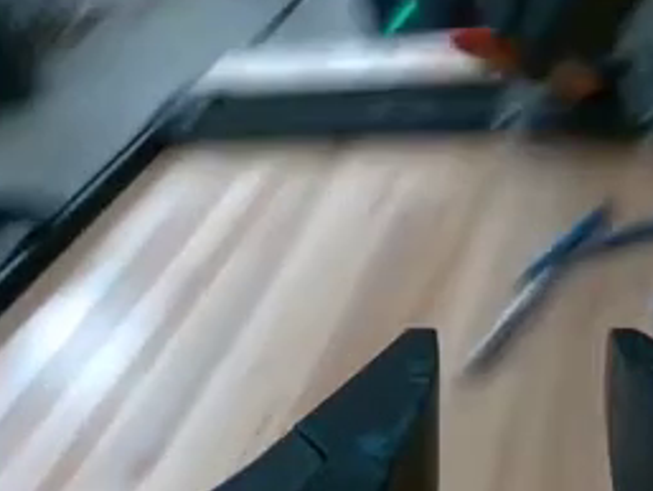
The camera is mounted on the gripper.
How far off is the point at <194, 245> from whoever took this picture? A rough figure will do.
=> Around 24 inches.
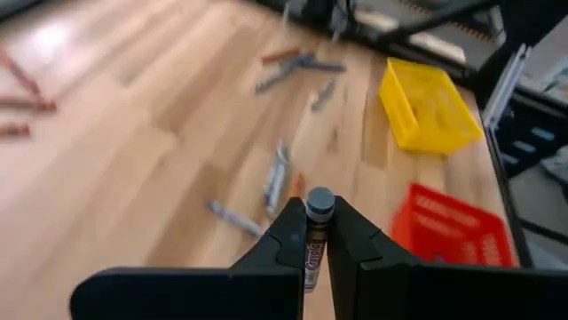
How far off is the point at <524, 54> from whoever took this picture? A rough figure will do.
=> Around 20 inches.
